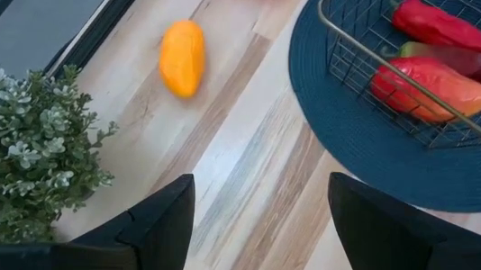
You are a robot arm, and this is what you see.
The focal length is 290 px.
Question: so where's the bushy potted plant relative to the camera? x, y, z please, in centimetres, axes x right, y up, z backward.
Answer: (-16.3, -2.9, -22.4)

